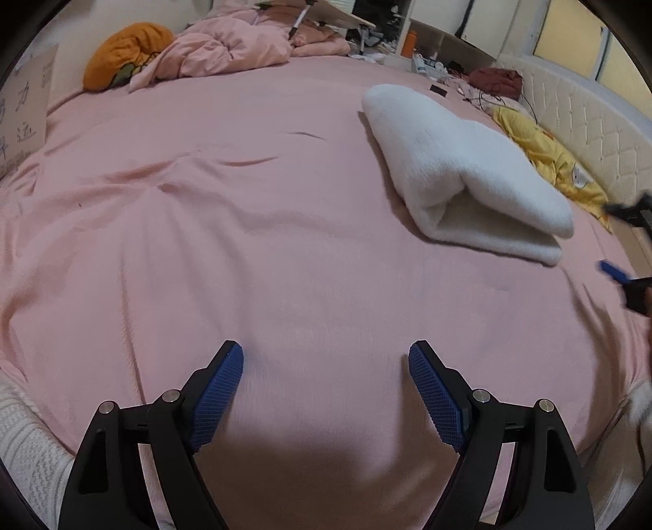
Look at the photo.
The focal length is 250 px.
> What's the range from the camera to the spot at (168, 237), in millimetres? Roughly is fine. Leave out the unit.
144
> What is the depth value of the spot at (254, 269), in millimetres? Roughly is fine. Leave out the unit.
143
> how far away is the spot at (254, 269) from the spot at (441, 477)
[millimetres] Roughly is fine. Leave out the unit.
158
